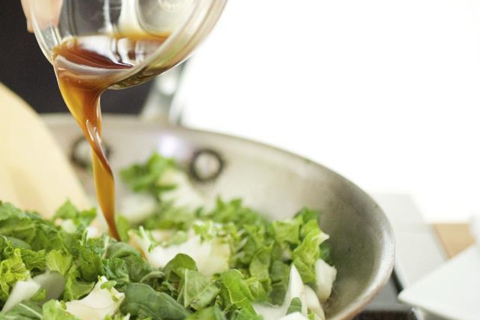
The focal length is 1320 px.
What distance separates the white vegetable stem at (96,304) from the camera? Give it in centimetres. No need to be exact.
63
